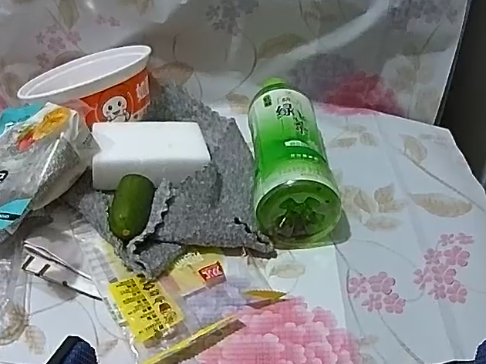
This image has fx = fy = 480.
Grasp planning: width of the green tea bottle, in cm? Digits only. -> 5.4
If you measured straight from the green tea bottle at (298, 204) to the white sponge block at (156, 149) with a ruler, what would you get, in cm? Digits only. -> 13.3
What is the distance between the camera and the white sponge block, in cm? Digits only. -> 39.0
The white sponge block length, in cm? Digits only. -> 9.7
